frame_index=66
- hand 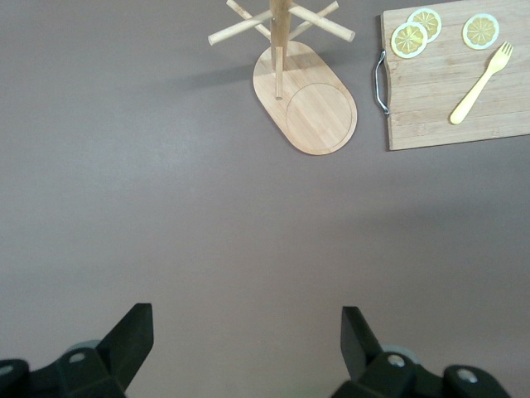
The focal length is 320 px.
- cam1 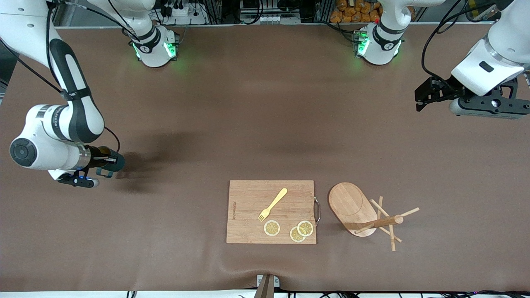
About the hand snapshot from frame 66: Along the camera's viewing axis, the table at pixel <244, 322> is 64.6 centimeters out.
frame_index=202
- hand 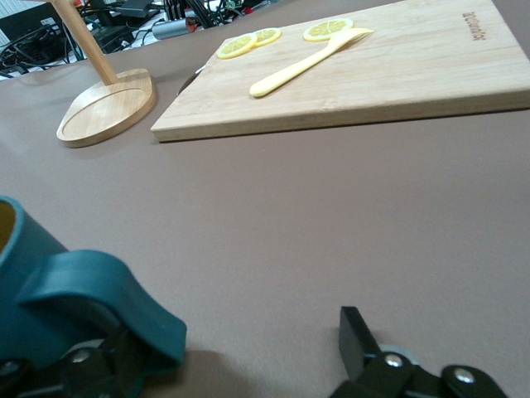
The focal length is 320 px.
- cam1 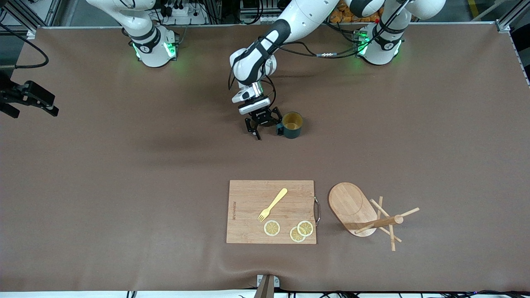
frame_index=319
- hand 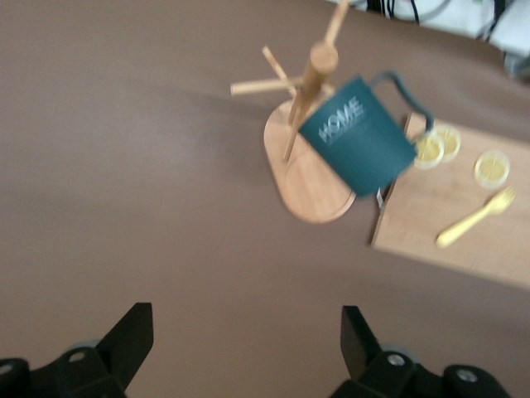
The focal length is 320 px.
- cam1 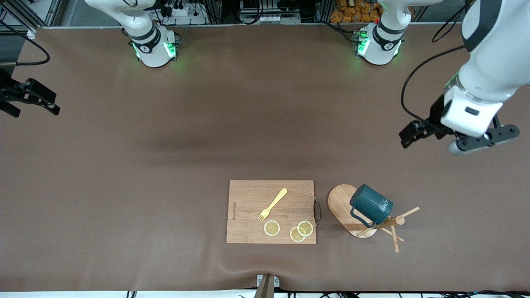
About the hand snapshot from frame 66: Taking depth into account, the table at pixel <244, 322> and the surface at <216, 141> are 36.3 centimeters apart.
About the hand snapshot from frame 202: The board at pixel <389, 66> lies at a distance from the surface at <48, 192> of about 36.0 centimeters.
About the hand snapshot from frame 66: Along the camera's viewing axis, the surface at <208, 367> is 66.0 centimeters out.
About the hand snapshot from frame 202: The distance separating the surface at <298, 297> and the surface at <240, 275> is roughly 3.9 centimeters.
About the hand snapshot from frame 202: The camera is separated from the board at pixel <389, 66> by 28.7 centimeters.
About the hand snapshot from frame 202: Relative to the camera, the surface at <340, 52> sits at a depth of 33.4 centimeters.
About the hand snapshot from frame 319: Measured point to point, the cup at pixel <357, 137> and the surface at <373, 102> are 3.4 centimeters apart.
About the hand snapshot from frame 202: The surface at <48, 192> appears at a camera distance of 33.3 centimeters.
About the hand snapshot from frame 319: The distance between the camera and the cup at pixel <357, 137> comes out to 28.6 centimeters.
